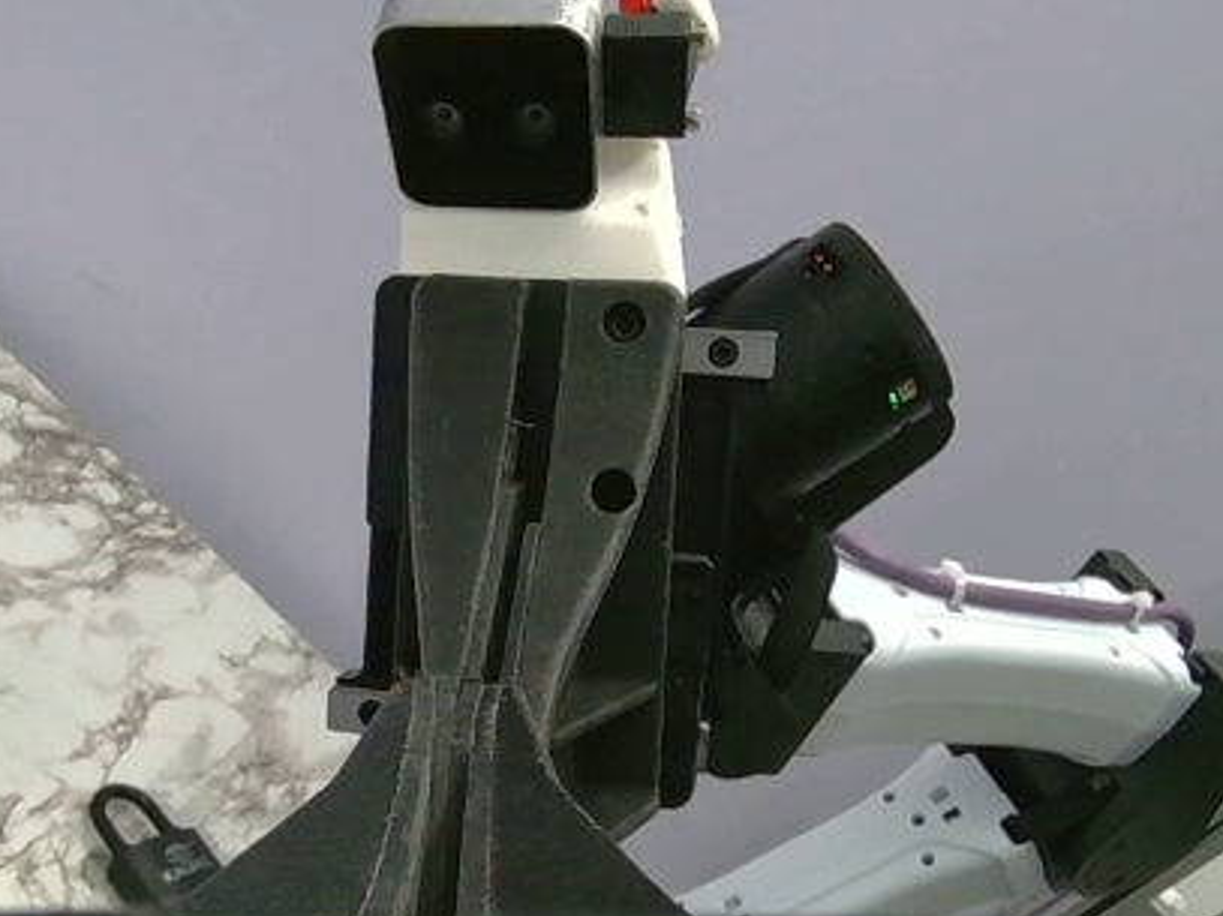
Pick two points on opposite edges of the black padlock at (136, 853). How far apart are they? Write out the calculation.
Physical size ≈ 4.2 cm
Edges: (108, 882), (170, 820)
Size in the image = √((170 − 108)² + (882 − 820)²) = 88 px
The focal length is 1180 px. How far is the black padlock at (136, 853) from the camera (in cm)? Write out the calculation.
Depth = focal length × physical size ÷ size in the image = 1180 × 4.2 ÷ 88 = 56.3 cm
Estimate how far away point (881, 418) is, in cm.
30.0
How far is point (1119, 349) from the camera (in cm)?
70.4
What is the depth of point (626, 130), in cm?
22.9
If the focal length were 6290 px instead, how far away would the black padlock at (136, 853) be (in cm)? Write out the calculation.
Depth = focal length × physical size ÷ size in the image = 6290 × 4.2 ÷ 88 = 300.2 cm
